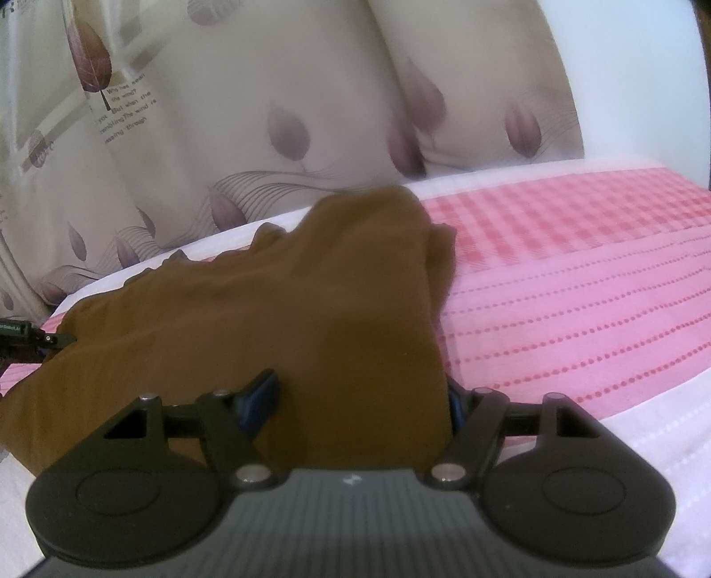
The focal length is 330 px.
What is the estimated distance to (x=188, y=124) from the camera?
1.266 ft

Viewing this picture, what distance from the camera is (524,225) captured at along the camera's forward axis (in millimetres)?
252

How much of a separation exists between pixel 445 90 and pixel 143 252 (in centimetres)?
54.9

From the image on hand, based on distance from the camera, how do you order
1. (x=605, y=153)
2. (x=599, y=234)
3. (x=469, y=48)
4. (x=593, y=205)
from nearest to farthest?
(x=599, y=234), (x=593, y=205), (x=469, y=48), (x=605, y=153)

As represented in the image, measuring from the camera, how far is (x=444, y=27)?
0.936 feet

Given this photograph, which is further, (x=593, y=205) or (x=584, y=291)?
(x=593, y=205)

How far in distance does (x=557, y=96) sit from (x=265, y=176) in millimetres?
435

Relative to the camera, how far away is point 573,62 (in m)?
0.297

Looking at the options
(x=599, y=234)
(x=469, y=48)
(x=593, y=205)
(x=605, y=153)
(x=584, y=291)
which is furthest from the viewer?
(x=605, y=153)

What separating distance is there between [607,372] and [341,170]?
0.393 metres

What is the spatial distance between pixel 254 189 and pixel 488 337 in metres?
0.393

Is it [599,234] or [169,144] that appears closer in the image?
[599,234]

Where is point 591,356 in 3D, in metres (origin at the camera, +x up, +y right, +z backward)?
(-0.031, 0.121, -0.132)

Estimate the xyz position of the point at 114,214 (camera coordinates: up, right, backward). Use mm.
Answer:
(145, -426, -469)

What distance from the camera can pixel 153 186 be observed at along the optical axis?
17.04 inches

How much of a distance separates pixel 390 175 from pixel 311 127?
0.410 feet

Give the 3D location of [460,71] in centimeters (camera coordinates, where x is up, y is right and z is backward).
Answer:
(27.3, 13.2, -31.8)

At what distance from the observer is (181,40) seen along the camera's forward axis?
12.17 inches

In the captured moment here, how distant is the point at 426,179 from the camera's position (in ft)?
1.357

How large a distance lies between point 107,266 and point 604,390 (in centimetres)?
75.0

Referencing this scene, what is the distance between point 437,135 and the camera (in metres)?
0.365

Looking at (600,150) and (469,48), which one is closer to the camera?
(469,48)

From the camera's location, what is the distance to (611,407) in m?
0.105
